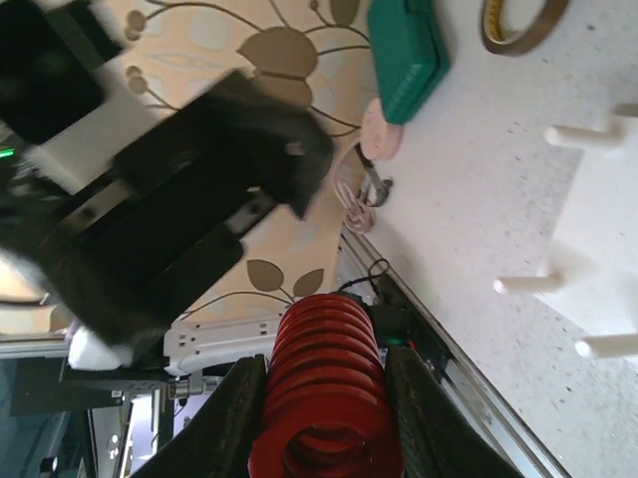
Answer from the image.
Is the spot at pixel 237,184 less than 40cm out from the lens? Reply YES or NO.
YES
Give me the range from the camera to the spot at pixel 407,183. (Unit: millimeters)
588mm
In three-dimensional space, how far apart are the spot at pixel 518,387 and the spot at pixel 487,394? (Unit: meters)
0.045m
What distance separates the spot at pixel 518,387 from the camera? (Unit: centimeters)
37.6cm
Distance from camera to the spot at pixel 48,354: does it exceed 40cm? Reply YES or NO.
YES
